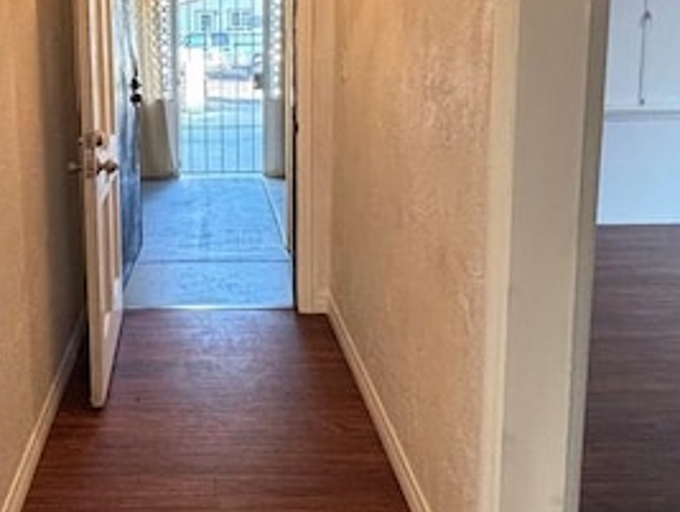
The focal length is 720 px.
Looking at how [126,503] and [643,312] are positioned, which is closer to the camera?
[126,503]

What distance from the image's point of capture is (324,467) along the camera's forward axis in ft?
8.01

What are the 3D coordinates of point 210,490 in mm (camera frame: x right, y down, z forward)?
(-409, 689, 2272)

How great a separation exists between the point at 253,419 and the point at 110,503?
62 cm

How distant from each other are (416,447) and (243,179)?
183 inches

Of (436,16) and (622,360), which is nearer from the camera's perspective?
(436,16)

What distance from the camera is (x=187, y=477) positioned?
7.59 ft

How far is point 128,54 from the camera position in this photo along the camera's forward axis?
4.28 m

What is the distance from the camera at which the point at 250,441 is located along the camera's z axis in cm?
252

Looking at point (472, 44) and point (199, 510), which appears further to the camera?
point (199, 510)

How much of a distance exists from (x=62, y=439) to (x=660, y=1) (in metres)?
4.70

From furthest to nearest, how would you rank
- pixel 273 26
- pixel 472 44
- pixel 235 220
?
1. pixel 273 26
2. pixel 235 220
3. pixel 472 44

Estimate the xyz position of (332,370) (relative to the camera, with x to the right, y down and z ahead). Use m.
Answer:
(-0.06, 0.44, 3.04)

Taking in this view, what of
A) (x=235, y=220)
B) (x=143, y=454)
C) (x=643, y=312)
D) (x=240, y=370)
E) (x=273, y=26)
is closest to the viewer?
(x=143, y=454)

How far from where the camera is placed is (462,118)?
5.49ft

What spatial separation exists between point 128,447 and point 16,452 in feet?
1.43

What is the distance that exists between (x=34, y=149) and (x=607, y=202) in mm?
4252

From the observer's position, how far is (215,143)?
23.0 feet

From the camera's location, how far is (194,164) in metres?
6.95

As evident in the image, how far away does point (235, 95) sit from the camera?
6.95 metres

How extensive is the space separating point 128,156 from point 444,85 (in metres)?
2.79

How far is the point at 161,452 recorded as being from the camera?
2418 mm

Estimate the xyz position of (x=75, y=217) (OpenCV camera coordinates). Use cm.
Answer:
(-116, -16, 301)
